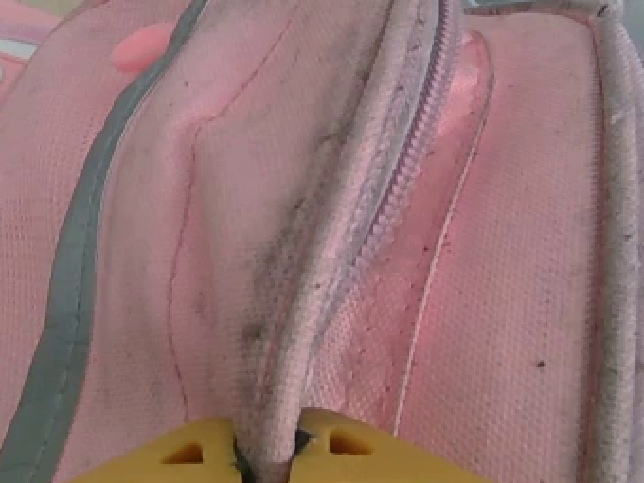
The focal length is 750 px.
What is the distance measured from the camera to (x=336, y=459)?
8.0cm

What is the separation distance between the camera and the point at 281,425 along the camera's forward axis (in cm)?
8.5

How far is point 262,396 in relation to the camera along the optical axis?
0.085 m

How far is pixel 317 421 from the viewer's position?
0.288 feet
